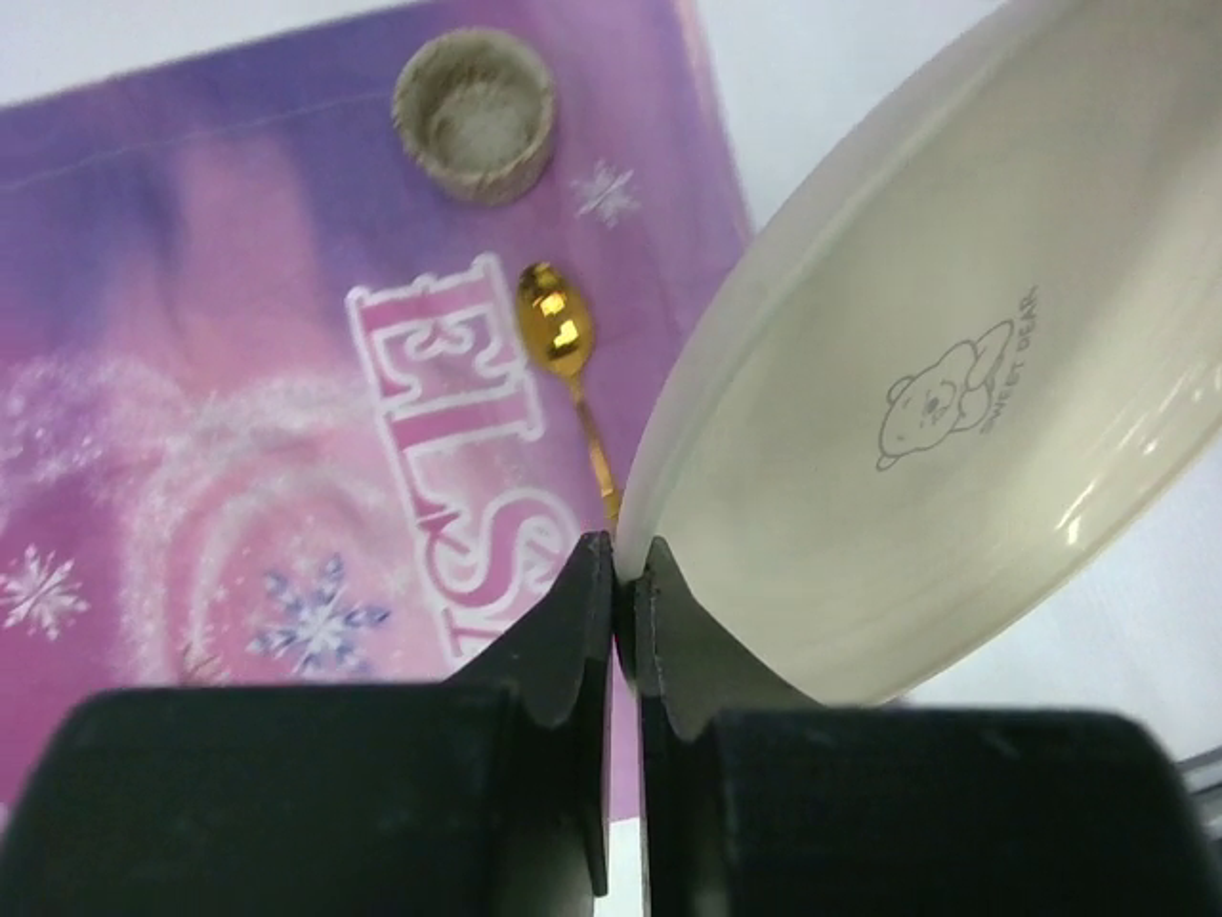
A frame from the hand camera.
Check whether the width of the speckled cup is under 0.1 m.
Answer:
Yep
What distance is there between the speckled cup at [472, 113] and the gold spoon at [554, 314]?
Answer:
roughly 0.115 m
Can you tell me which is farther away, the plate or the speckled cup?
Answer:
The speckled cup, it's more distant.
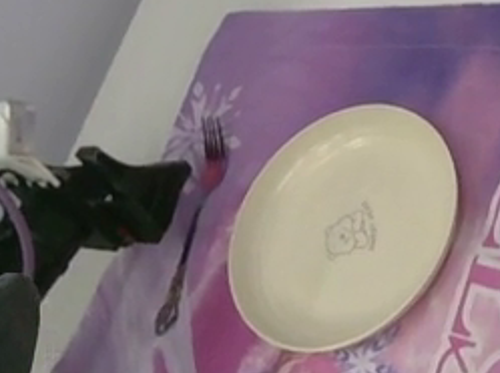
Check whether the width of the plate at [344, 221] is under 0.3 m.
Answer:
Yep
What distance is there between the plate at [344, 221] and the fork at [211, 127]?
Answer:
roughly 0.214 m
Can you tell me which is farther away, the plate at [344, 221] or the fork?
Answer:
The fork, it's more distant.
